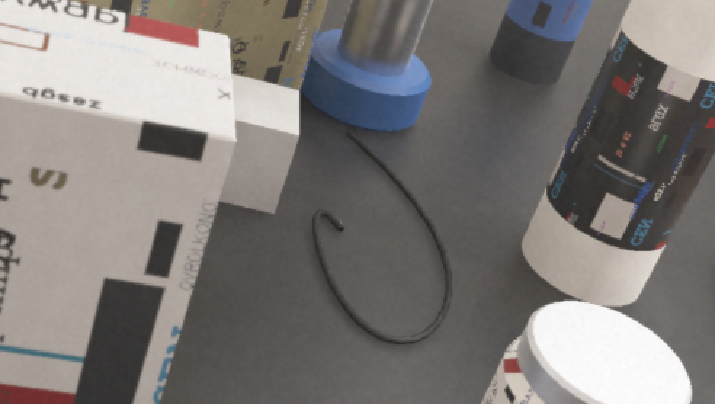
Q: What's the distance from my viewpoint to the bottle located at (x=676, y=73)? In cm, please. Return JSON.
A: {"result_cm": 61.3}
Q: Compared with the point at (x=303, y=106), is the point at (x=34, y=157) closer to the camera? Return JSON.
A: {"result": true}
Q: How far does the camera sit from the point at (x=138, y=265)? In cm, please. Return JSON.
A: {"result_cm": 32.0}
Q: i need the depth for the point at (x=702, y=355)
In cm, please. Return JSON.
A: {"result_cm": 67.7}
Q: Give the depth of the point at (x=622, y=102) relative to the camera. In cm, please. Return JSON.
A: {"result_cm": 63.5}
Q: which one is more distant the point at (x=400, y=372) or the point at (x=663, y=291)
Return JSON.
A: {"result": "point at (x=663, y=291)"}
